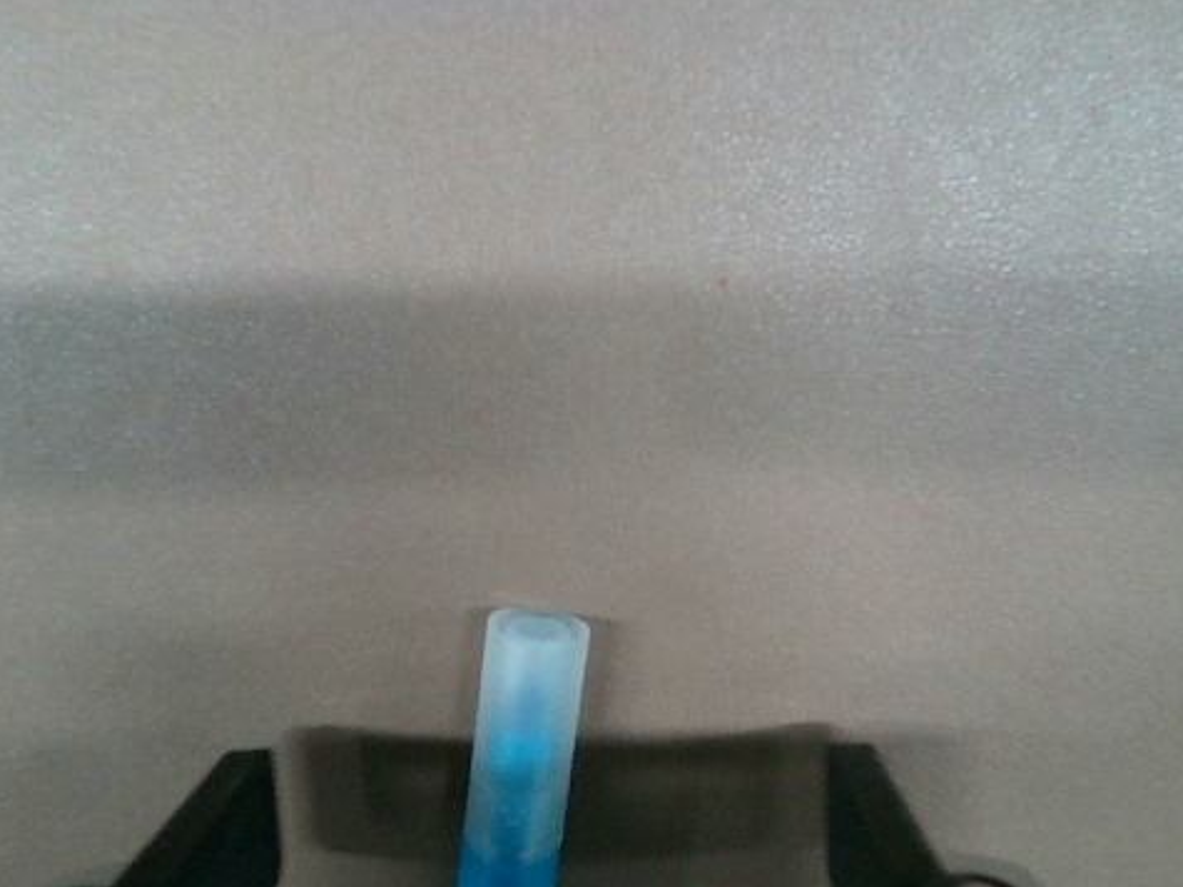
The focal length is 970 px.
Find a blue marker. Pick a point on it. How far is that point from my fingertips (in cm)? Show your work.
Where the fingertips would meet: pixel (552, 766), depth: about 16.4 cm
Blue marker: pixel (521, 798), depth: about 14.2 cm
Forward = object depth - fingertip depth = 14.2 - 16.4 = -2.2 cm
Right of the fingertips: about -0.3 cm
Down from the fingertips: about -0.3 cm
Total distance = sqrt(forward^2 + right^2 + down^2) = sqrt((-2.2)^2 + (-0.3)^2 + (-0.3)^2) = 2.2 cm
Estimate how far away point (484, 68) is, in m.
0.137
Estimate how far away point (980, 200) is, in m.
0.138
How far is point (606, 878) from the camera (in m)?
0.154
